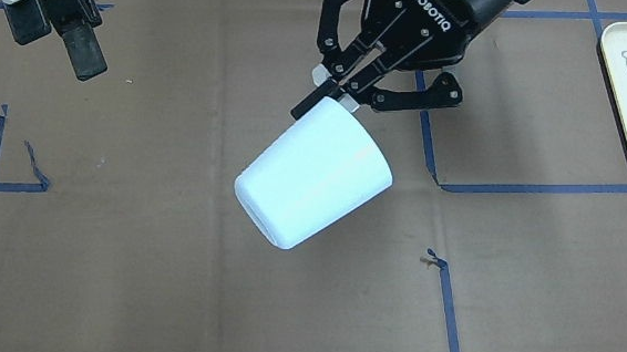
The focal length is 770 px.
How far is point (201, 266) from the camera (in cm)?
80.7
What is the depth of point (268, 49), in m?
0.941
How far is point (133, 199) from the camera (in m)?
0.838
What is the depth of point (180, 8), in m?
0.963
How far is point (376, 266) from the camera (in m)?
0.815
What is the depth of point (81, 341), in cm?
76.6
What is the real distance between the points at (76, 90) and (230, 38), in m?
0.194
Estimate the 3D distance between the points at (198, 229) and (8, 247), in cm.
19.9
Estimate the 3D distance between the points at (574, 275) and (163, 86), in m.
0.503
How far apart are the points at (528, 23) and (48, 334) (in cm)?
67.4
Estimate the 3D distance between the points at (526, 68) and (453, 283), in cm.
29.2
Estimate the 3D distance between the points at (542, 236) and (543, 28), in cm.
28.0
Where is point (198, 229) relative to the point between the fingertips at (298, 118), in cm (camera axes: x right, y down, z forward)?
-10.0, 13.7, 30.4
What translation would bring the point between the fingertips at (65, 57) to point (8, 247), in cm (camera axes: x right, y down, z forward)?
-14.4, 19.3, 30.0
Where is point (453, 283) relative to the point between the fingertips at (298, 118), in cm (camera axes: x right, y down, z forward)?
17.0, 19.1, 28.8
